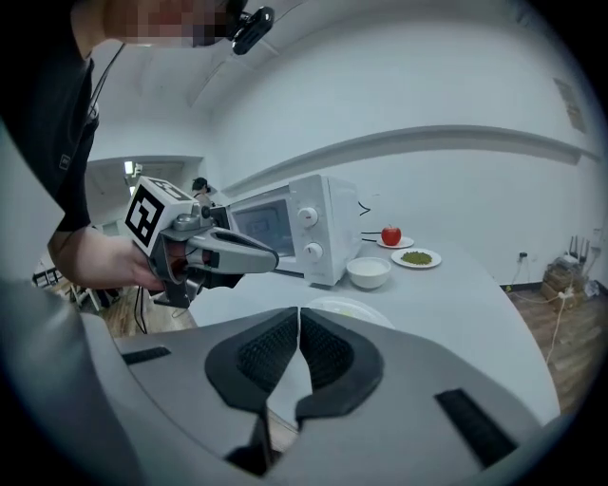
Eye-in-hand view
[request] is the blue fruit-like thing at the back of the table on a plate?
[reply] it's red, not blue, and yes
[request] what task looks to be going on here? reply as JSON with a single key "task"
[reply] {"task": "using hand-held grippers to handle food and dishes around a microwave"}
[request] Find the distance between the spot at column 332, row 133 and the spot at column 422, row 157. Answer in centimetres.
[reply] 80.3
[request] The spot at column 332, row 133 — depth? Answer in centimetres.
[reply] 110.3
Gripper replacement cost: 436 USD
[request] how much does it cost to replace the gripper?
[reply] Replacing the gripper costs 436 USD.
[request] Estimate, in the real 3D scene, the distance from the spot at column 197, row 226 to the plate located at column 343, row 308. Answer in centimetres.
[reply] 26.3
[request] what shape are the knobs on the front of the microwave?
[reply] round
